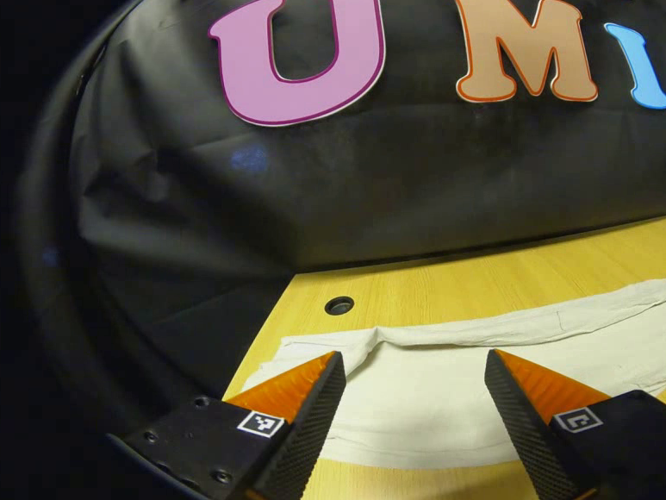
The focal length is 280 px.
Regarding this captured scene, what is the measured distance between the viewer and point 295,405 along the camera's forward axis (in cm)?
9.2

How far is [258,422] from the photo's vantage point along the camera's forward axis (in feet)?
0.236

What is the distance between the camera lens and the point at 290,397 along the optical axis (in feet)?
0.321

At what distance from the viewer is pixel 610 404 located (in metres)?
0.040

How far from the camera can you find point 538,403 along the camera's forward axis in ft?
0.212

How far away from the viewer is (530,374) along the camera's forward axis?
86 millimetres

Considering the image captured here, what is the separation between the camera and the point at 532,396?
0.070m

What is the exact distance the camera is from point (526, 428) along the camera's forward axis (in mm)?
58
